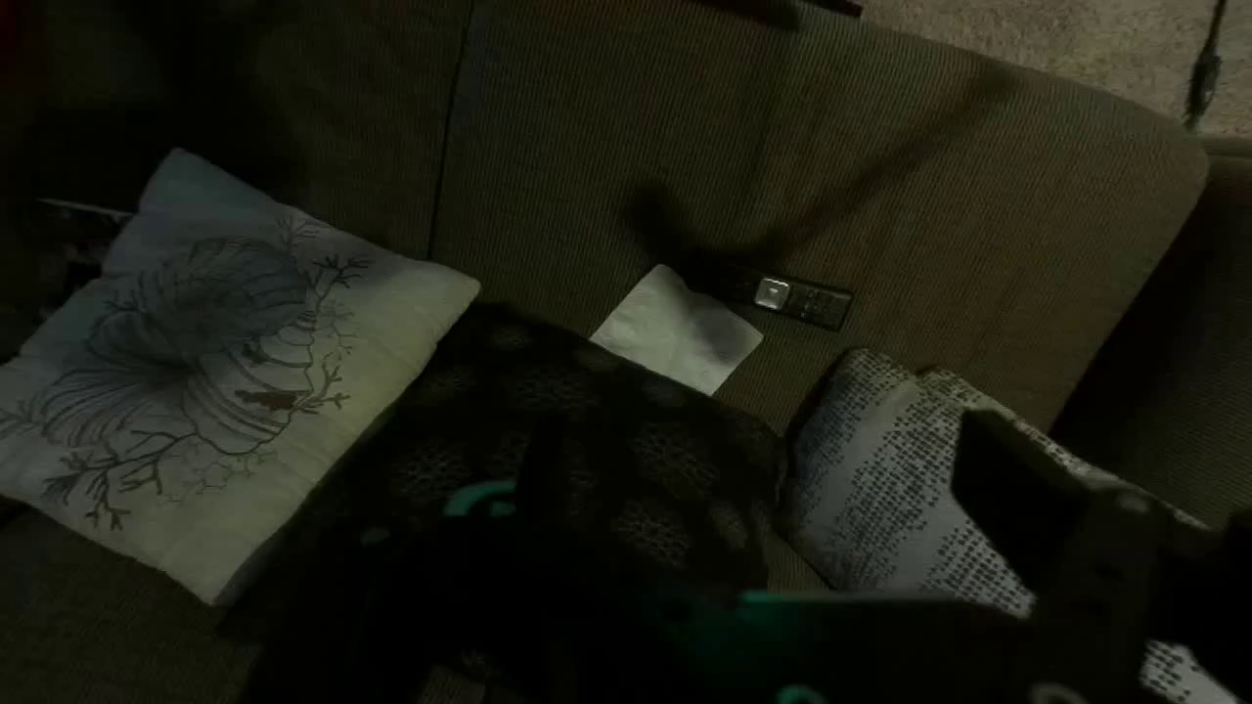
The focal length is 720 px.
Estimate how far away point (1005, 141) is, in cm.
77.8
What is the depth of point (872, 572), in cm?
78.2
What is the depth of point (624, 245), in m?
0.847
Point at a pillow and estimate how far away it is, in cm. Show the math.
Pixel: (215, 368)
Opposite edges: (81, 532), (325, 224)
Size in the image = sqrt((325 - 81)^2 + (532 - 224)^2) = 393 px
Real size: about 39.9 cm
Depth = focal length * real size / size in the image = 720 * 39.9 / 393 = 73.1 cm
